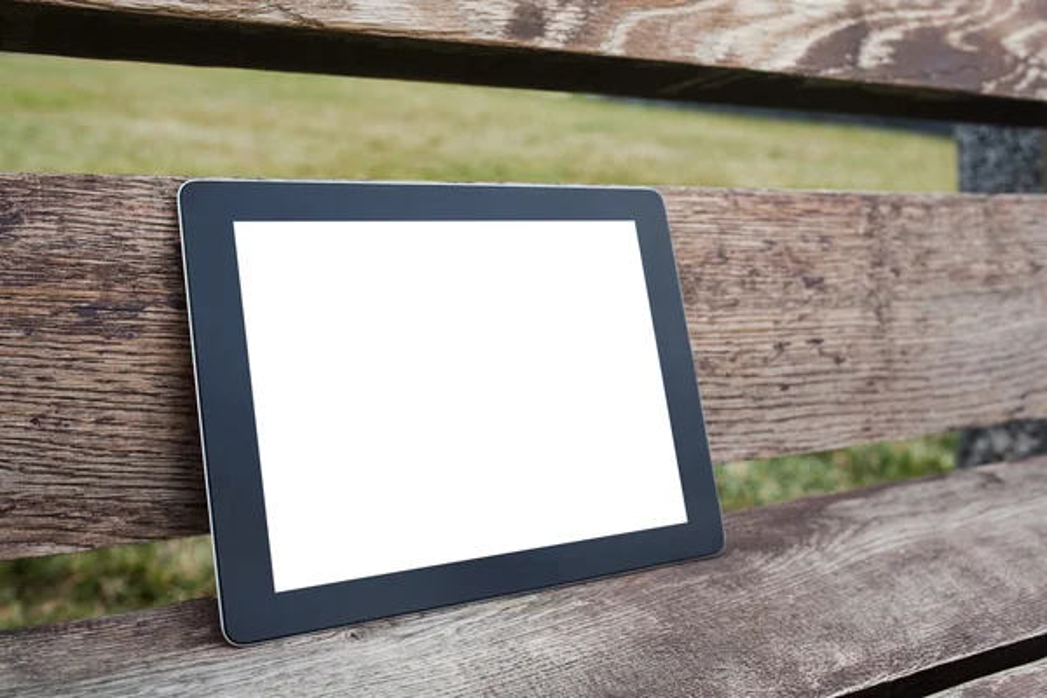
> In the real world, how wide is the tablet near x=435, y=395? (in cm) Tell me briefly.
To fit around the tablet near x=435, y=395, the fingers should spread 22.0 cm.
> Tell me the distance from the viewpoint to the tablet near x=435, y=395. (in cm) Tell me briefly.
The z-distance from the camera to the tablet near x=435, y=395 is 66.6 cm.
